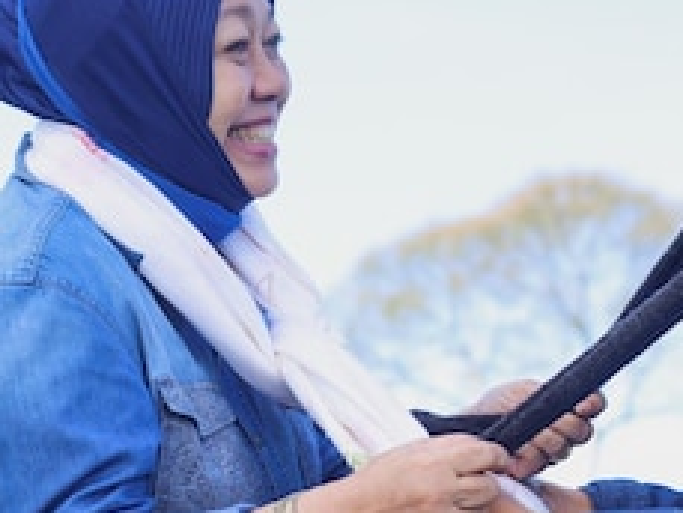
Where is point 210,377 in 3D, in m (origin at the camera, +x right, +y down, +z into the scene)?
(-0.18, 0.16, 2.95)

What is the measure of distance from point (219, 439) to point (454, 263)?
68.3 feet

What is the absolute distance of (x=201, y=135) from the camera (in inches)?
119

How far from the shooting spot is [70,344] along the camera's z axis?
2.71m

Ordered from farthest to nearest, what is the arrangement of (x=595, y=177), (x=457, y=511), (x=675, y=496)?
(x=595, y=177), (x=675, y=496), (x=457, y=511)

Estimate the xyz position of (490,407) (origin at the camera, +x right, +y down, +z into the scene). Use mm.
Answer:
(235, 237, 3437)

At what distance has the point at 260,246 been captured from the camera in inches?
127

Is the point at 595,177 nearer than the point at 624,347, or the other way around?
the point at 624,347

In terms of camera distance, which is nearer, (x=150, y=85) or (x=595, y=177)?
(x=150, y=85)

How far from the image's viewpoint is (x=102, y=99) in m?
3.00

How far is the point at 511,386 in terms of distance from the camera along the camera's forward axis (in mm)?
3440

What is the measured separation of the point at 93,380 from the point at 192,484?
0.22 m

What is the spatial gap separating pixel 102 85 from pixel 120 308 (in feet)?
1.16

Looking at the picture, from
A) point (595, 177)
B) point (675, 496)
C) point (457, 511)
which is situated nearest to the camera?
point (457, 511)

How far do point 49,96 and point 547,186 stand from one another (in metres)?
21.1

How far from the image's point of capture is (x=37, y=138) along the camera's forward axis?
120 inches

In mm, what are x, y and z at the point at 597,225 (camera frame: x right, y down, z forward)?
(2829, -344, 23932)

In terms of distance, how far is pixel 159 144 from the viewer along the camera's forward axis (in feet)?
9.86

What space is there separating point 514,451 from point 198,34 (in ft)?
2.46

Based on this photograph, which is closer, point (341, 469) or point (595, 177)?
point (341, 469)

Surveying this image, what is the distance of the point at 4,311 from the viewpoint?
8.97 feet

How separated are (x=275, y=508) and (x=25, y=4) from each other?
0.85m

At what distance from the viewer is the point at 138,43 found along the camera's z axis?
2979mm
